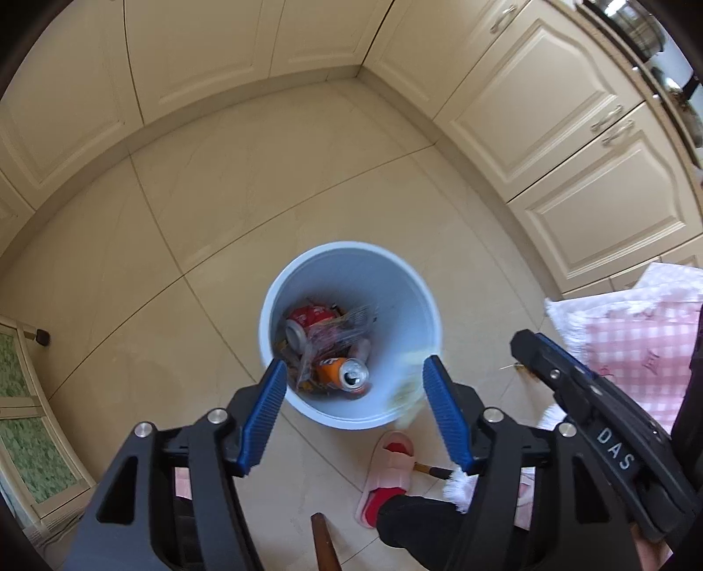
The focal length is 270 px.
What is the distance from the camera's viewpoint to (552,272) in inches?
31.59

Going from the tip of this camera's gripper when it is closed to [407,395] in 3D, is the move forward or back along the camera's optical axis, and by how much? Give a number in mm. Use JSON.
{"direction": "forward", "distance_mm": 214}

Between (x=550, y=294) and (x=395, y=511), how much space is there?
94.6cm

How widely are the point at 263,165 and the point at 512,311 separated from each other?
0.892 meters

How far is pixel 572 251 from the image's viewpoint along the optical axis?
69.4cm

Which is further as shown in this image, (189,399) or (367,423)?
(189,399)

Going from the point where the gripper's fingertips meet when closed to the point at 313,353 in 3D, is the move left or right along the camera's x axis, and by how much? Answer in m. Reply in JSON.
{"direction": "left", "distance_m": 0.070}

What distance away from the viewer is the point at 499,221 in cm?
88.9

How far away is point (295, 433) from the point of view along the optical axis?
50.3 cm

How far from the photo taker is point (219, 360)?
49.6 cm

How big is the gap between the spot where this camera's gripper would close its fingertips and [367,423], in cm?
21.4

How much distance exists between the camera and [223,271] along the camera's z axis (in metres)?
0.547

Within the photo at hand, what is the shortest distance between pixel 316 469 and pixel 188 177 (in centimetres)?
78.0

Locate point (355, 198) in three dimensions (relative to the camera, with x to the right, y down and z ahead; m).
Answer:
(0.004, -0.260, 0.709)

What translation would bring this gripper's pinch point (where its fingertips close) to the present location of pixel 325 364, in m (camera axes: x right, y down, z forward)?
(-0.049, 0.088, 0.328)

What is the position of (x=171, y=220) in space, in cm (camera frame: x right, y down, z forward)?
(-44.4, -17.8, 53.1)

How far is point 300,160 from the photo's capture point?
2.261ft

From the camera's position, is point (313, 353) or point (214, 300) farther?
point (214, 300)

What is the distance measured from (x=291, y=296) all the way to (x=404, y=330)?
7.47 inches

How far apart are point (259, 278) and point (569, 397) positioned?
22.79 inches

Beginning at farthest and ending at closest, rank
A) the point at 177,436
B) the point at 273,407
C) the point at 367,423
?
the point at 367,423
the point at 273,407
the point at 177,436

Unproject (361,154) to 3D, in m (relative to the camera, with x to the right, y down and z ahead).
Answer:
(0.025, -0.435, 0.767)

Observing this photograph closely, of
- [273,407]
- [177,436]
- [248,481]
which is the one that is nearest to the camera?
[177,436]

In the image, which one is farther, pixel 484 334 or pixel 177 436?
pixel 484 334

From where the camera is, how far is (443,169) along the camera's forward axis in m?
0.875

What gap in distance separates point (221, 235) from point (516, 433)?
64.1cm

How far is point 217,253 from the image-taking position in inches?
21.74
